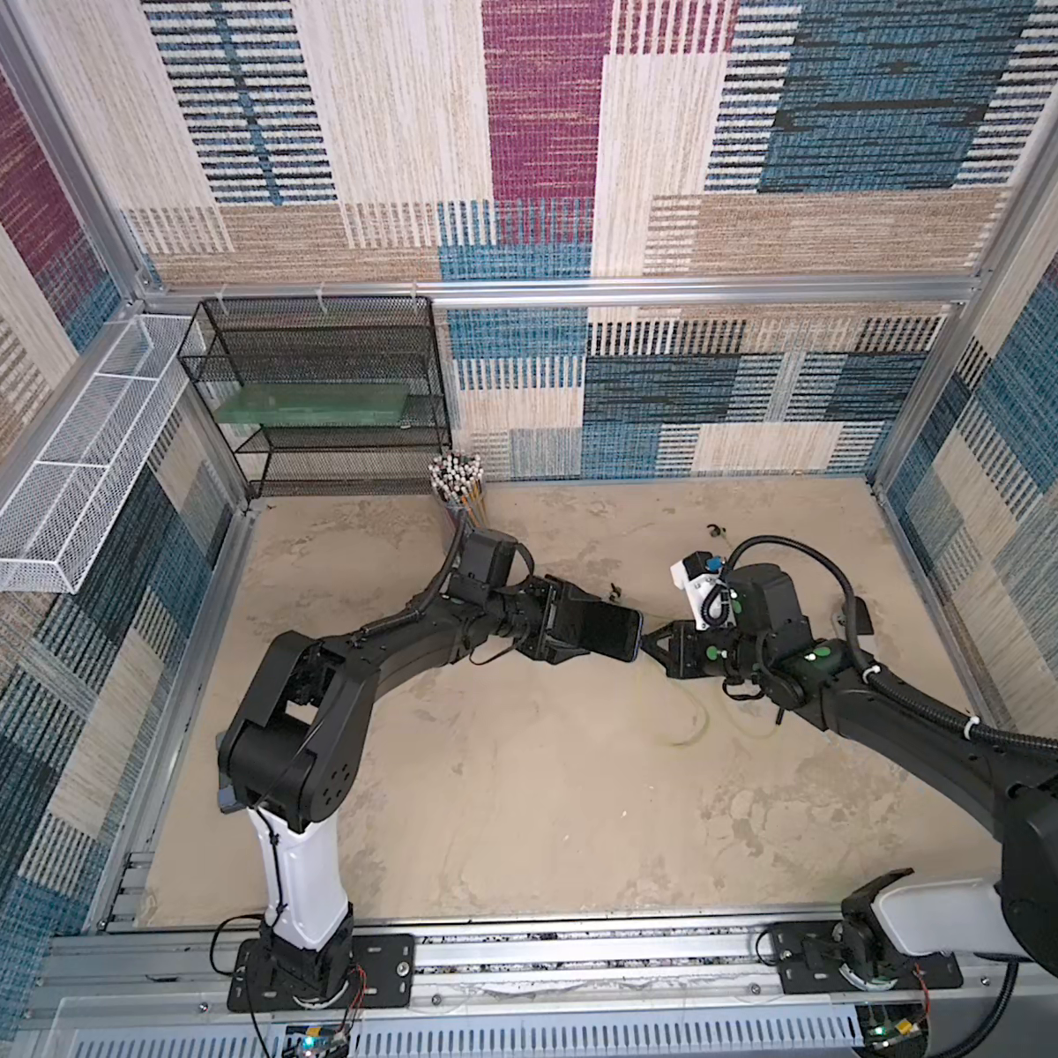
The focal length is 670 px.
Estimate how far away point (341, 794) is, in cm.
53.4
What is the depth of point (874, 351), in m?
1.075
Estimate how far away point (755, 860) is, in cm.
83.0
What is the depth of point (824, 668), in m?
0.623
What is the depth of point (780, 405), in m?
1.157
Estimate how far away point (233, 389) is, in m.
1.093
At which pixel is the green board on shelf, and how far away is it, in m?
(243, 404), 1.040 m
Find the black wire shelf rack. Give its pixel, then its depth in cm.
(338, 394), 108.5 cm
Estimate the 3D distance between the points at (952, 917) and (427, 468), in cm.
79.9
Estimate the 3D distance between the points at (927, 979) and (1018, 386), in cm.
75.2
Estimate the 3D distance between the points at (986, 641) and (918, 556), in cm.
21.4
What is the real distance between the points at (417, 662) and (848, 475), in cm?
97.7
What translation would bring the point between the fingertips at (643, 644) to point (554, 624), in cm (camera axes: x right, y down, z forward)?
-11.5, -2.8, -2.3
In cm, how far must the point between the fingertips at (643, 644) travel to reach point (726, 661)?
14.4
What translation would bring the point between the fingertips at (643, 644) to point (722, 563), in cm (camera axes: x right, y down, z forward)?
8.0, -10.5, -7.9
